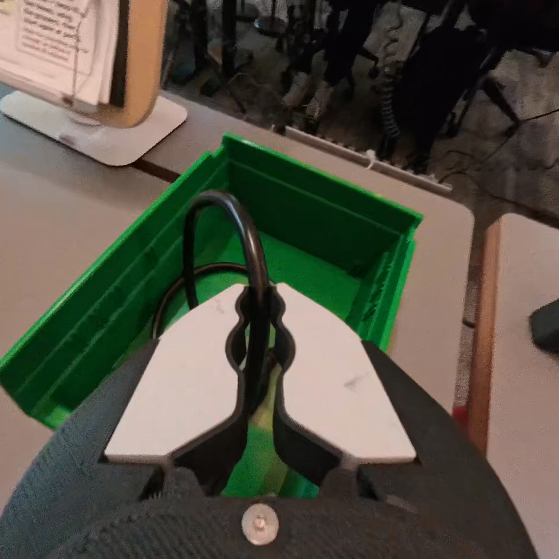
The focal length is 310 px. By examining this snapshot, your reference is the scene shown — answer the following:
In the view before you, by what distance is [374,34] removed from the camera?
246.0 centimetres

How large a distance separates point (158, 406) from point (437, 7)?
5.361ft

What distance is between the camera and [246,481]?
0.799 feet

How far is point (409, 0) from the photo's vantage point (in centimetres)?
124.7

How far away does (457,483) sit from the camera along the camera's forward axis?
0.058m

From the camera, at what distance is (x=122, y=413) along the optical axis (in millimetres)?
67

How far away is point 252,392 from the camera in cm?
14.5

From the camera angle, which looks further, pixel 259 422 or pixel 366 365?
pixel 259 422

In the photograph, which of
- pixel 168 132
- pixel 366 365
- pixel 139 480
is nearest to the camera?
pixel 139 480

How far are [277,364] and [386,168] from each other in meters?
1.535

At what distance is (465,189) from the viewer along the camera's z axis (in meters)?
1.709

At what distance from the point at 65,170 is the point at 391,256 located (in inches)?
16.30

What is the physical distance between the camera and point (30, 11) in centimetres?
29.9

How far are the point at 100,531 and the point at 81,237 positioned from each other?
376 mm

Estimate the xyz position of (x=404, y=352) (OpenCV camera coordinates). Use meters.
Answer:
(0.134, 0.082, 0.340)

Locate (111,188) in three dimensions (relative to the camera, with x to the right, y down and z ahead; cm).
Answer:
(-21.7, -11.3, 39.7)

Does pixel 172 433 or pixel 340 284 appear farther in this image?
pixel 340 284

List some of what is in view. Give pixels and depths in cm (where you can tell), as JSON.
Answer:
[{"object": "black power cord", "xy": [257, 257]}, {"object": "green bin", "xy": [314, 193], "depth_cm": 33.2}]
